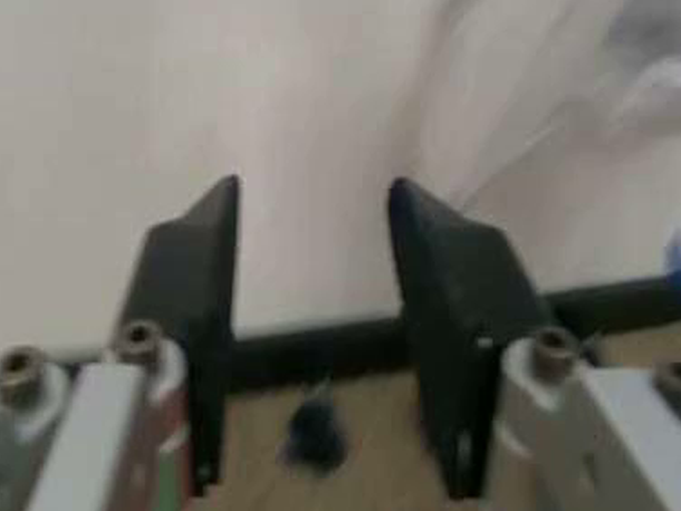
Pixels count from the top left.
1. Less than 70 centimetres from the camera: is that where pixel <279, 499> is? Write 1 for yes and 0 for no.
1
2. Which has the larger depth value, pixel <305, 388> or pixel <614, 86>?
pixel <305, 388>
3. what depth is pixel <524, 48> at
27.2 centimetres
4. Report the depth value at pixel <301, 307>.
44.7 centimetres
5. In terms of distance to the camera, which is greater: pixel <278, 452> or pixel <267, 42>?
pixel <278, 452>
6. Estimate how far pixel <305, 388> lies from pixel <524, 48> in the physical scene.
28.2 centimetres
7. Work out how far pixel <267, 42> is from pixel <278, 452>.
23.6 centimetres
